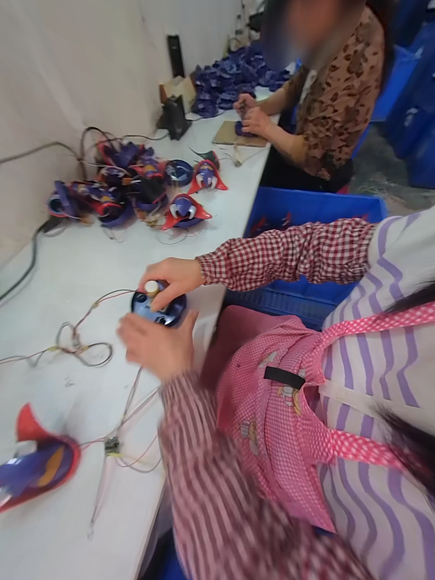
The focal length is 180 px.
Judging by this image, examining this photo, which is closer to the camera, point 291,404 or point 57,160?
point 291,404

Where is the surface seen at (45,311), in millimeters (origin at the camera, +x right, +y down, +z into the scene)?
(-440, 55, 469)

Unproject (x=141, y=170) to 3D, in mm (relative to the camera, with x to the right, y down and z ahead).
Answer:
(-231, -362, 555)

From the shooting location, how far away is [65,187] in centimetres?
49.8

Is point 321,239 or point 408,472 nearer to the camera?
point 408,472

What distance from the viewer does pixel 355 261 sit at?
0.890 ft

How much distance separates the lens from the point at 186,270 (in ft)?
1.020

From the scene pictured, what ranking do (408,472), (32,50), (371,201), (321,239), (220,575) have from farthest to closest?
1. (371,201)
2. (32,50)
3. (321,239)
4. (220,575)
5. (408,472)

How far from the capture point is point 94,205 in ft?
1.827

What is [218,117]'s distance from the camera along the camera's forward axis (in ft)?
2.933

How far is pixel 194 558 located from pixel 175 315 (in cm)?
29.3

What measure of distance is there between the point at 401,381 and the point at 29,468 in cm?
45.0

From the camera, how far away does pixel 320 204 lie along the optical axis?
81.4 cm

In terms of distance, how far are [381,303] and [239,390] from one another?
364 mm

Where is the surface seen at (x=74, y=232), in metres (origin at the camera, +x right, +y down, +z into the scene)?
(-0.426, -0.170, 0.547)

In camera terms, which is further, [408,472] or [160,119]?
[160,119]

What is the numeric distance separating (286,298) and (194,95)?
3.625 feet

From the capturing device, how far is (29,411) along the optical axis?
27.2 cm

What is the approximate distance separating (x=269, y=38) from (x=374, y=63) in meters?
0.416

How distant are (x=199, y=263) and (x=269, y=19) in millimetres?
878

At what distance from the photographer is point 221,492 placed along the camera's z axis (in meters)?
0.182

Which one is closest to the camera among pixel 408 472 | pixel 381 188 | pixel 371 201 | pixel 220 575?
pixel 408 472

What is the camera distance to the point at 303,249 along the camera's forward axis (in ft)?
1.082
